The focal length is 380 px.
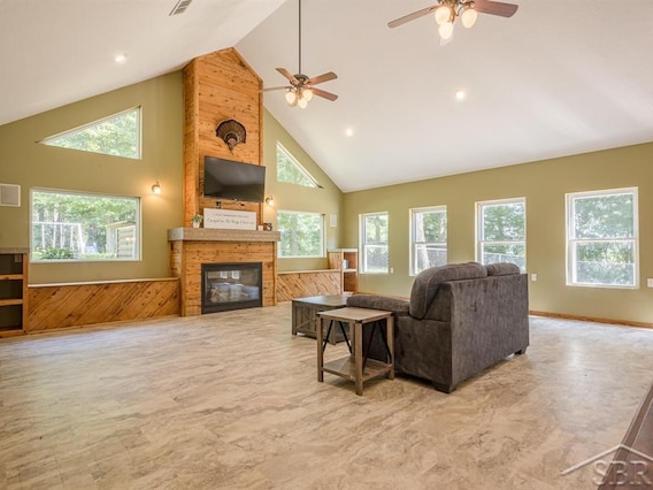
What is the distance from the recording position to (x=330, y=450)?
85.3 inches

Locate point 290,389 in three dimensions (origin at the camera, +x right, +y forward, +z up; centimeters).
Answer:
(-30, 313, -118)

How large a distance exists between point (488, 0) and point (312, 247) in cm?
693

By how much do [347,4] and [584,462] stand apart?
5.64 meters

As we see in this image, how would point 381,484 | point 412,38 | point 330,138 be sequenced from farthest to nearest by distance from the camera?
point 330,138 > point 412,38 > point 381,484

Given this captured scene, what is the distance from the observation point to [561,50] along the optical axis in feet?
15.2

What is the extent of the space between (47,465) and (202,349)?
2.40m

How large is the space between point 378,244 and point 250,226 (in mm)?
3469

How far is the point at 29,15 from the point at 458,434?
14.3ft

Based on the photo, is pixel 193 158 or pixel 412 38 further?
pixel 193 158

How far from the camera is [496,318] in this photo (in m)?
3.59

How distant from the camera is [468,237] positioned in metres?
7.59

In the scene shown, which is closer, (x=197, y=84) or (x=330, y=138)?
(x=197, y=84)

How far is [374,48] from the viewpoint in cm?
578

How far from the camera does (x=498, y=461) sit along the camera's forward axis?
6.68 ft

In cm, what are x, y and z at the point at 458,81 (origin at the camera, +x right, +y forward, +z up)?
(195, 568, 243)

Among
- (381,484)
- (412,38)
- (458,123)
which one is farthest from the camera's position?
(458,123)

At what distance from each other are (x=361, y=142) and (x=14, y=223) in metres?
6.06

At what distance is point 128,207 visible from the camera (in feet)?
21.6

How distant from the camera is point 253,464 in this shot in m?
2.04

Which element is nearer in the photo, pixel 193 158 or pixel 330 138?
pixel 193 158

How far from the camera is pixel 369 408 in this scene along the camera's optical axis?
273 cm

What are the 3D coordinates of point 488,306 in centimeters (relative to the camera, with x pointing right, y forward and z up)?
(146, 346, -56)
